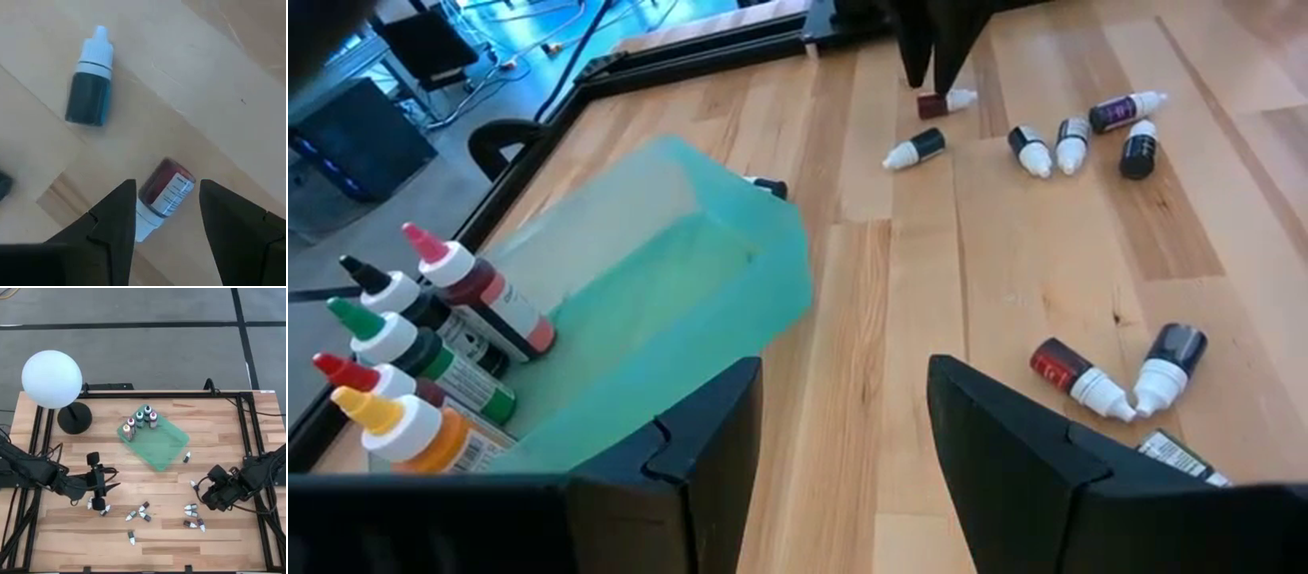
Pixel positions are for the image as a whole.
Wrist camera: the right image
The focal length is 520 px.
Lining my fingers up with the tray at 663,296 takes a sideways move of 11.3 cm left.
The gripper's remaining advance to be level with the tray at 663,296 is 25.9 cm.
